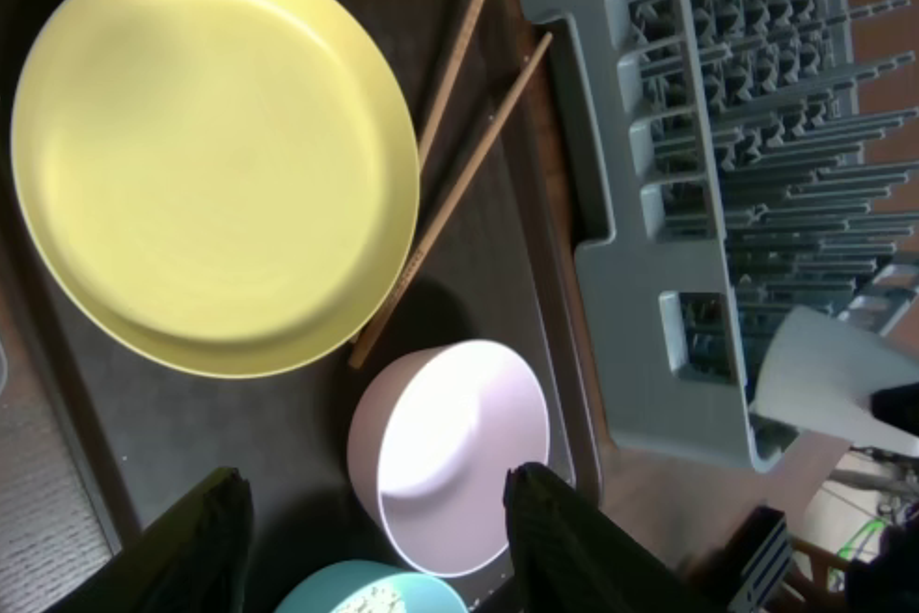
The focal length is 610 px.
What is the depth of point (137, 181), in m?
0.257
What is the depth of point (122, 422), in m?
0.256
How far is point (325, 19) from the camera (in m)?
0.292
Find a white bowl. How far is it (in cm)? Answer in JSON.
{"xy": [452, 418], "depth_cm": 35.7}
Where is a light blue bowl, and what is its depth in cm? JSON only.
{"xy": [343, 578], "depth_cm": 28.6}
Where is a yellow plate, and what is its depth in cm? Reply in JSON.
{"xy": [215, 144], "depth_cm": 27.7}
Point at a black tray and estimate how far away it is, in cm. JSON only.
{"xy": [166, 423], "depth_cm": 26.7}
